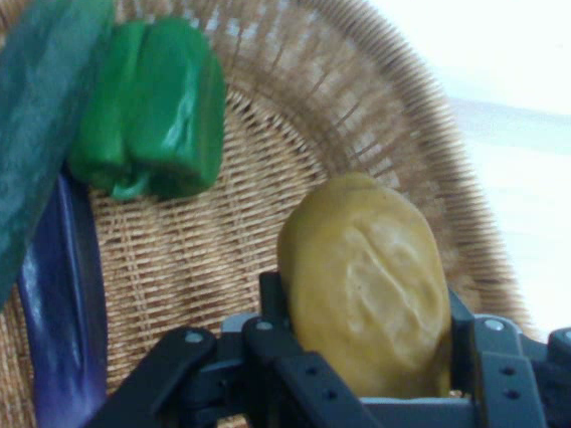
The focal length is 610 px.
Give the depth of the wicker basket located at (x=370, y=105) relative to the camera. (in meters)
0.296 m.
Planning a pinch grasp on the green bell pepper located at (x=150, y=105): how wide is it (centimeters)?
6.9 cm.
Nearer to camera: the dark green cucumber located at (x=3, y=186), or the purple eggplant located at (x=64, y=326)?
The dark green cucumber.
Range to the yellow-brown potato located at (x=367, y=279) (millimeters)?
145 mm.
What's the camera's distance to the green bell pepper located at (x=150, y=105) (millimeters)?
271 mm.
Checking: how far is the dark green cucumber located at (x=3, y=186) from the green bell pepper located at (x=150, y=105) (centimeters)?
7.1 cm.
